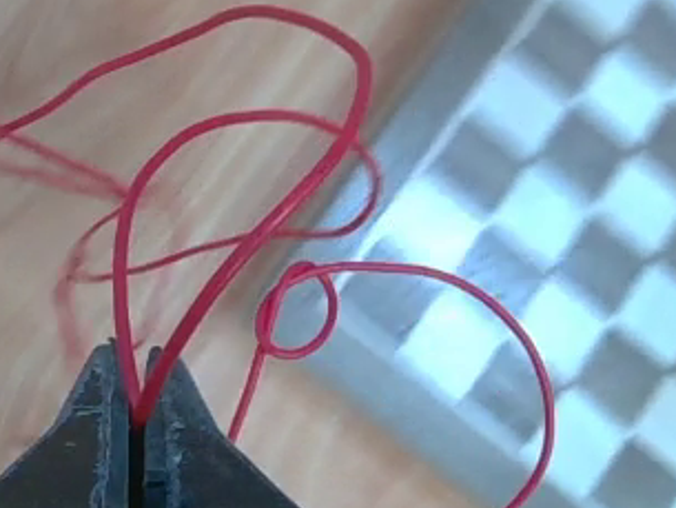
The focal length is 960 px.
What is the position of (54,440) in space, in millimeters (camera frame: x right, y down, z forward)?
(-31, 20, 100)

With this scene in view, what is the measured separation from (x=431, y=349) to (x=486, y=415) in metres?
0.03

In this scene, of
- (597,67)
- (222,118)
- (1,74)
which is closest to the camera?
(1,74)

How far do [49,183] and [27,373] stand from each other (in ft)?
0.24

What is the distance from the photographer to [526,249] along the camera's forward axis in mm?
380

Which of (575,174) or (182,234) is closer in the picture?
(182,234)

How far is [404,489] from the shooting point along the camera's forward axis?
0.39 meters

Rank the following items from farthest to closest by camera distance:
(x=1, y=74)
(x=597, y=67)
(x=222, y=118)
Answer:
(x=597, y=67) → (x=222, y=118) → (x=1, y=74)

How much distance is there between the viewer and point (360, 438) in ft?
1.25

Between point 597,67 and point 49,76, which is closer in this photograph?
point 49,76

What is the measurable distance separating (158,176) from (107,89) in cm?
3.8

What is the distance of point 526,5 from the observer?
15.22 inches

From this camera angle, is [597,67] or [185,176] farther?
[597,67]

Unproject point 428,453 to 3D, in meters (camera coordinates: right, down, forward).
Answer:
(0.031, 0.073, 0.364)

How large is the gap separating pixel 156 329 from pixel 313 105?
108 millimetres

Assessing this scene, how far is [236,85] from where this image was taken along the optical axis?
374mm

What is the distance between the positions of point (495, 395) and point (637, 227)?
86 mm

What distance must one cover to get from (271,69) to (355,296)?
0.10 metres

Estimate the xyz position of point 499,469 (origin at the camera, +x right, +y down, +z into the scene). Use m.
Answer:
(0.058, 0.080, 0.372)

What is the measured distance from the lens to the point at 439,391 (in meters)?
0.37

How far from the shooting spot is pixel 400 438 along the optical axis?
1.187ft

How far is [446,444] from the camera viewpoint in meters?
0.37

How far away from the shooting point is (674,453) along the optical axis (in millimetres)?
395
